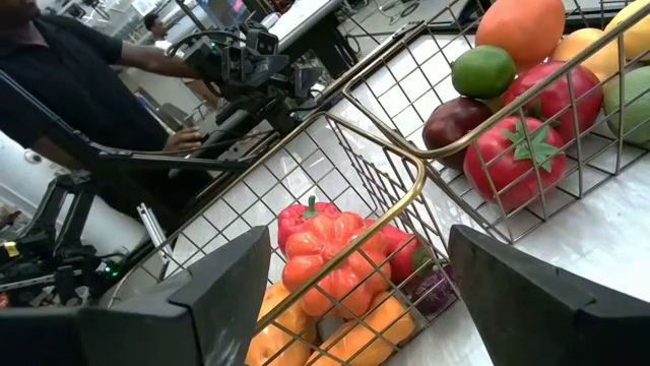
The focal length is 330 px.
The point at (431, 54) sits 617 mm from the camera.
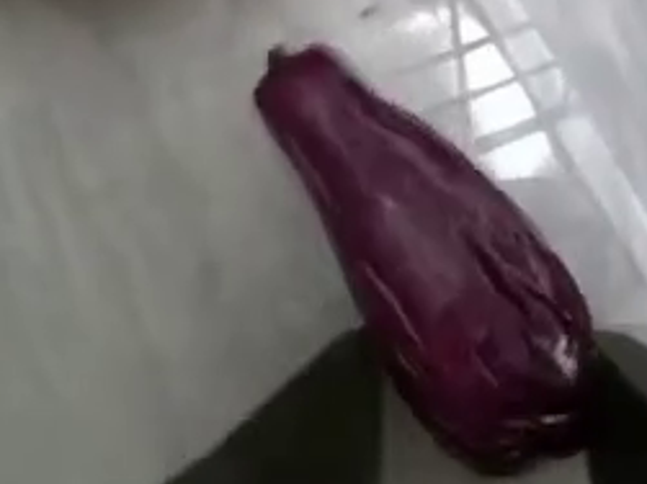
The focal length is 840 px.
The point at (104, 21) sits 123 mm from the camera.
